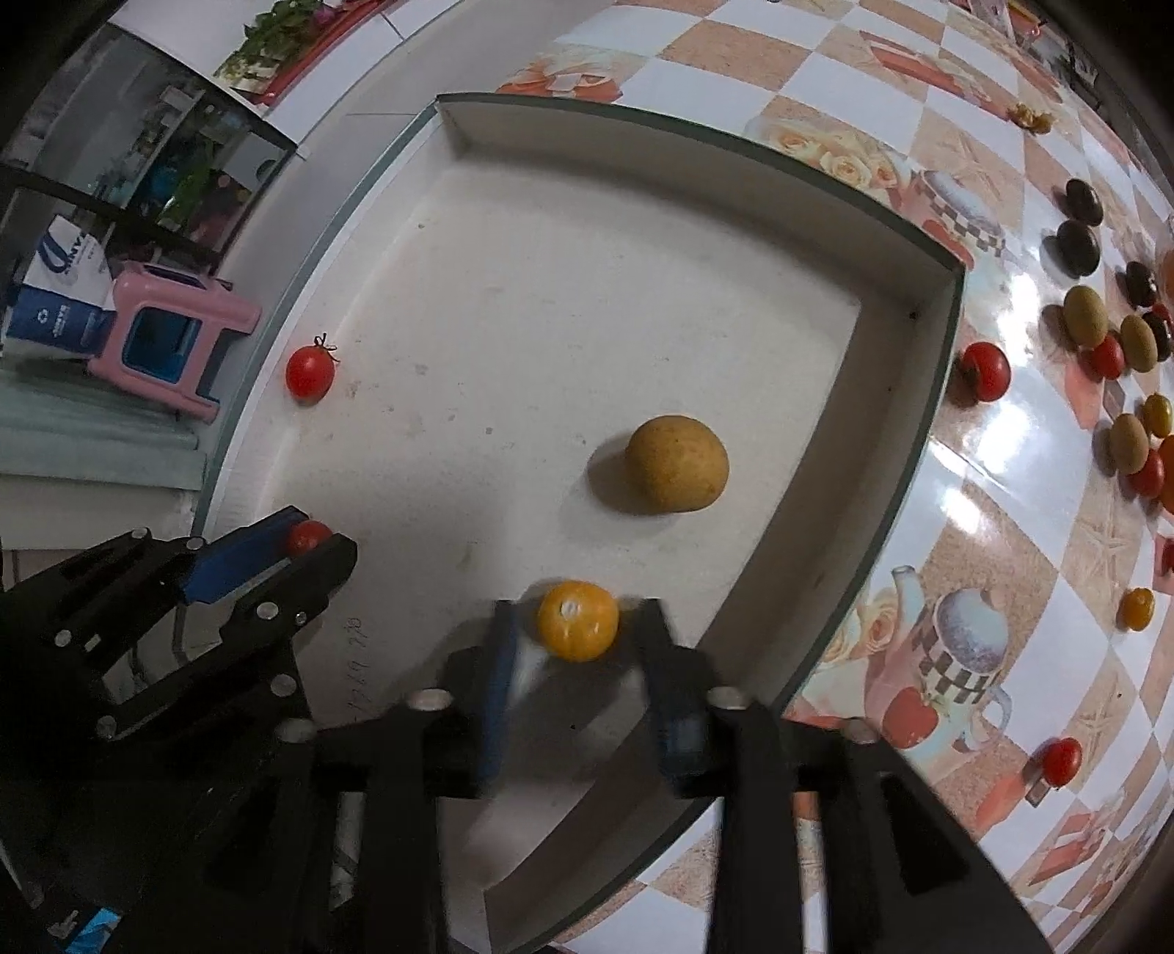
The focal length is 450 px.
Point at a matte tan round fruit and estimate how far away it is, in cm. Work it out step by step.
Location: (679, 461)
Opposite edges: (645, 422), (711, 503)
Apparent size = √((711 − 645)² + (503 − 422)²) = 104 px
Actual size ≈ 2.6 cm
Depth = focal length × actual size ÷ apparent size = 450 × 2.6 ÷ 104 = 11.2 cm
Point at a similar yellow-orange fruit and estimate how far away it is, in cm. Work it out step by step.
Location: (577, 614)
Opposite edges: (537, 621), (618, 621)
Apparent size = 618 − 537 = 81 px
Actual size ≈ 2.1 cm
Depth = focal length × actual size ÷ apparent size = 450 × 2.1 ÷ 81 = 11.7 cm
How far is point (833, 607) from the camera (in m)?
0.092
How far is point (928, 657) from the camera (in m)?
0.110
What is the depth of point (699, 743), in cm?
6.5
